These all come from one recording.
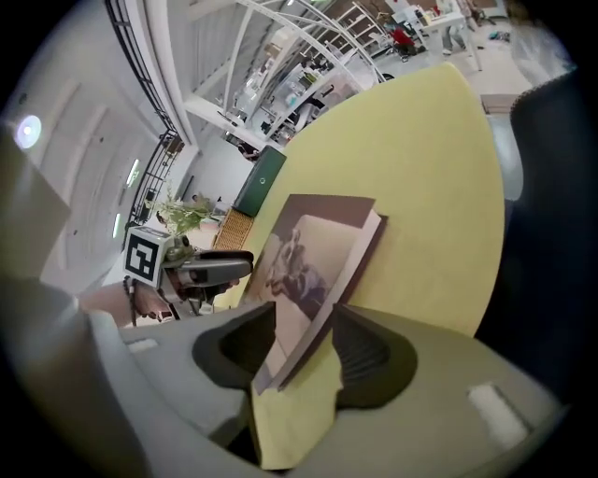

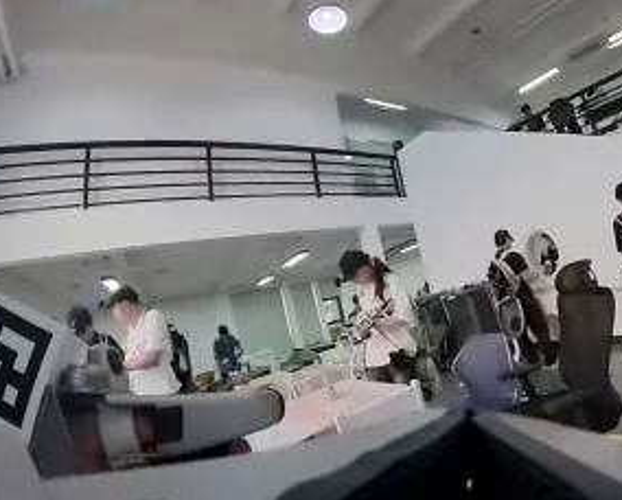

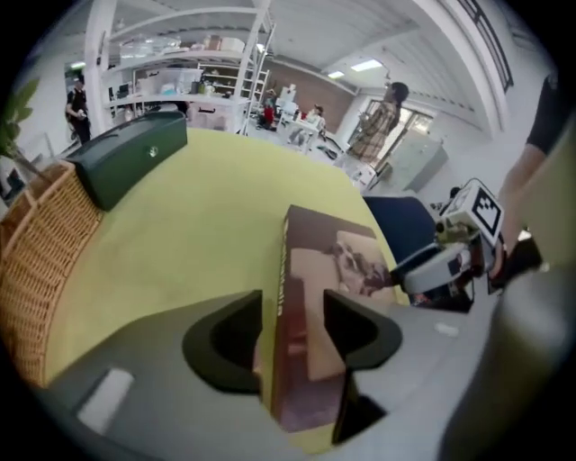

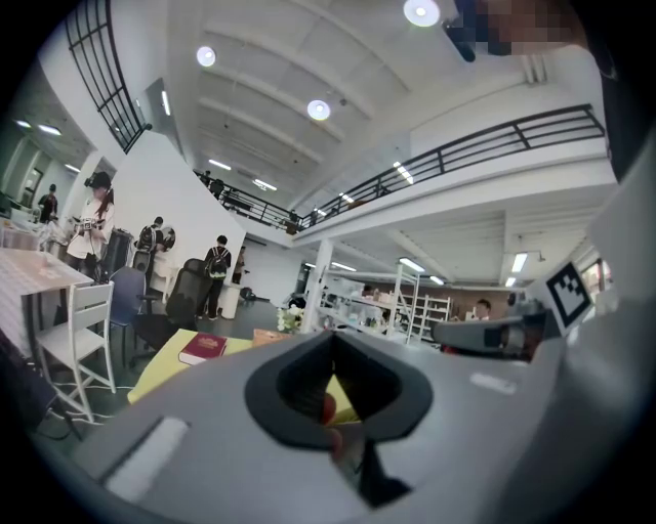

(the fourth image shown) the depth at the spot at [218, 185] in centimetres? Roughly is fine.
441 cm
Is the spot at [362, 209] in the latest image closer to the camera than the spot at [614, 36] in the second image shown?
yep
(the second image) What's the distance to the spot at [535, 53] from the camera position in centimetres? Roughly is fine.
571 cm
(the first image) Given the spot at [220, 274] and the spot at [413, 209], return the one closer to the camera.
the spot at [413, 209]
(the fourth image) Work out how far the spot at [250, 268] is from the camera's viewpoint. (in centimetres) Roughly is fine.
571 cm
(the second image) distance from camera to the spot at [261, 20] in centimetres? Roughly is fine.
536 cm
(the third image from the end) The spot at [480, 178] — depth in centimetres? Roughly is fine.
390 cm
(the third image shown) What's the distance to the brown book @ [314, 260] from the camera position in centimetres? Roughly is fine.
15 cm
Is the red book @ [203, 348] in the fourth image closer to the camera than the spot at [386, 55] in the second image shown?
yep
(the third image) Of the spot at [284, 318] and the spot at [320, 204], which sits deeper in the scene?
the spot at [320, 204]
